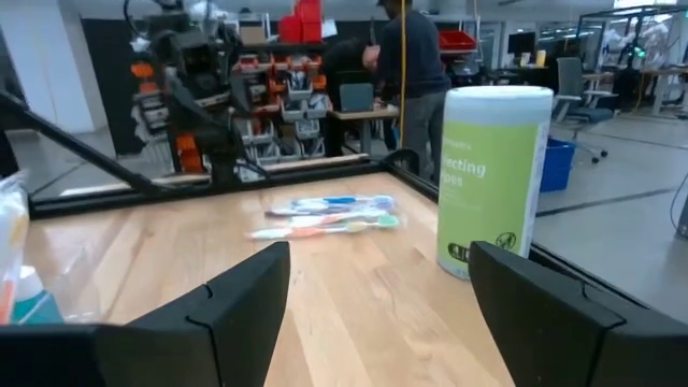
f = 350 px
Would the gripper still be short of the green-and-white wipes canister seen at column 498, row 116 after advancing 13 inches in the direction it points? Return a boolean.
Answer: false
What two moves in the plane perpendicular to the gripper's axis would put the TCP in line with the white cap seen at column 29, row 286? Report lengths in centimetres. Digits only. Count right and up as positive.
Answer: [-27.0, -11.4]
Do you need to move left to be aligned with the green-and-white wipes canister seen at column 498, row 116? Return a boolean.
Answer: false
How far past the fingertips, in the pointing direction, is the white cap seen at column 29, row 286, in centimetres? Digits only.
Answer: 14.5
